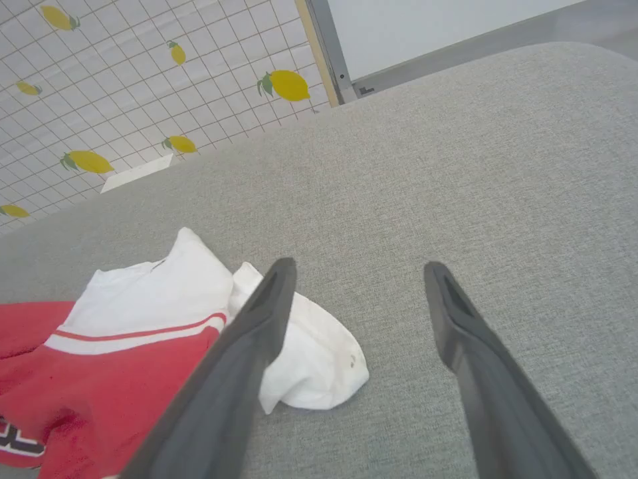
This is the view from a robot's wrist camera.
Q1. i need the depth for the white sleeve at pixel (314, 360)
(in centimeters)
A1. 17.6 centimeters

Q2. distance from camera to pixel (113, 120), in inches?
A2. 34.0 inches

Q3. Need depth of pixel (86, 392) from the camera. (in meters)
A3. 0.178 meters

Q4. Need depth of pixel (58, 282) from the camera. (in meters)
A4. 0.332 meters

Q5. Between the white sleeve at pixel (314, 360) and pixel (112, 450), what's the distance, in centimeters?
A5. 10.3 centimeters

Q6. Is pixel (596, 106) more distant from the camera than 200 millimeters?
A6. Yes

